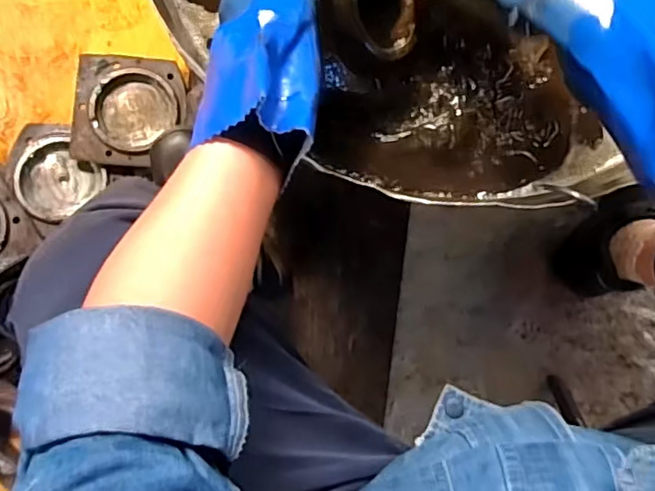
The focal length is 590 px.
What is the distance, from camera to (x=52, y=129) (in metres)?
0.852

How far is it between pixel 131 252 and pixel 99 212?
9.8 centimetres

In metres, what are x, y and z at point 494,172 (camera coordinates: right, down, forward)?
(0.157, -0.070, 0.548)

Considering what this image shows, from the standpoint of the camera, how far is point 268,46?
1.166ft

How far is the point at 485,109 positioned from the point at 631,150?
8.47 inches

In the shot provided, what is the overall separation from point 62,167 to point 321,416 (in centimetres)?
59.8

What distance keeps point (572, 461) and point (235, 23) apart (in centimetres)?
32.7

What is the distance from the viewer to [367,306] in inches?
34.82

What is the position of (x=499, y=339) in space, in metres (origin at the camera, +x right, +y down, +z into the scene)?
(0.252, 0.132, 0.890)

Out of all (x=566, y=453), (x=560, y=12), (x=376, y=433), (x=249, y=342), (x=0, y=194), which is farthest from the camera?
(x=0, y=194)

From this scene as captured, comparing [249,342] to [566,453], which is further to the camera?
[249,342]

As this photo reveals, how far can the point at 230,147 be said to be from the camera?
14.17 inches

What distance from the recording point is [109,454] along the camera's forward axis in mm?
270

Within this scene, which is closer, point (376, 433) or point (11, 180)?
point (376, 433)

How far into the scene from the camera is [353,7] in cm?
46.0

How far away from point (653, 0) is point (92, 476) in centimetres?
38.3

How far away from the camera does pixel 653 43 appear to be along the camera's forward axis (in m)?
0.313

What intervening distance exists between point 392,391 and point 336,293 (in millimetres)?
165

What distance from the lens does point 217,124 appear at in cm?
34.9

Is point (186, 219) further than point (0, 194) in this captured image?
No

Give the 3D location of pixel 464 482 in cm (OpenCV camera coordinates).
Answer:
(7.1, 12.1, 32.5)

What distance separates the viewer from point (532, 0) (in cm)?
35.9

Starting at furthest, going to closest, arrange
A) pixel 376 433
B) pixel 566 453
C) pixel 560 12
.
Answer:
1. pixel 376 433
2. pixel 560 12
3. pixel 566 453
